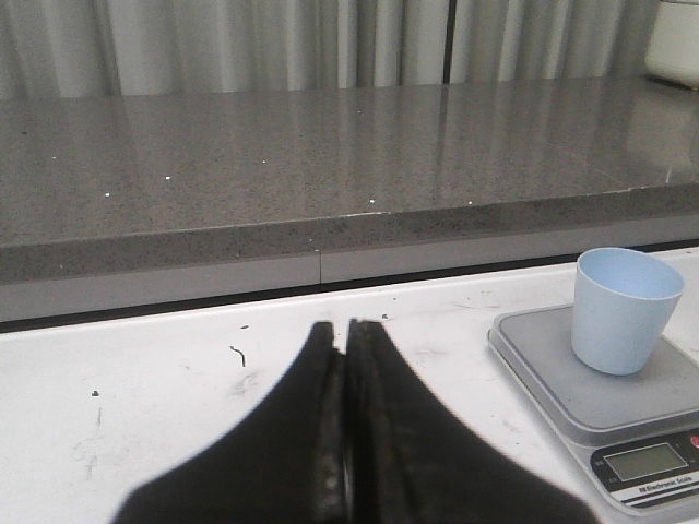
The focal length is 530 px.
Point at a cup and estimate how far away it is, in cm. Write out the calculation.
Location: (623, 308)
Opposite edges: (620, 376), (633, 250)
Size in the image = √((633 - 620)² + (376 - 250)²) = 127 px
True size ≈ 10.2 cm
Depth = focal length · true size / size in the image = 530 · 10.2 / 127 = 42.6 cm
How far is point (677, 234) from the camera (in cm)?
70.7
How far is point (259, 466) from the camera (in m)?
0.07
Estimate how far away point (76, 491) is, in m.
0.38
